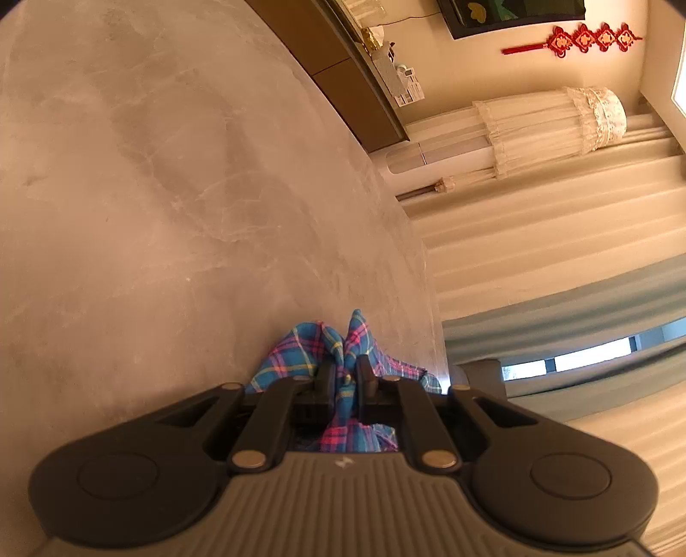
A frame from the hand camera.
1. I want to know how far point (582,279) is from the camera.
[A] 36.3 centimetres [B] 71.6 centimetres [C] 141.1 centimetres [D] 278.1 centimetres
C
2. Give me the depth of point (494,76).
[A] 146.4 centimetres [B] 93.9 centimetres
A
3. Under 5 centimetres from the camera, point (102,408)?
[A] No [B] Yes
A
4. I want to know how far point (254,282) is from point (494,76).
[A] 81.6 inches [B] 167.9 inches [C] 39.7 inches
A
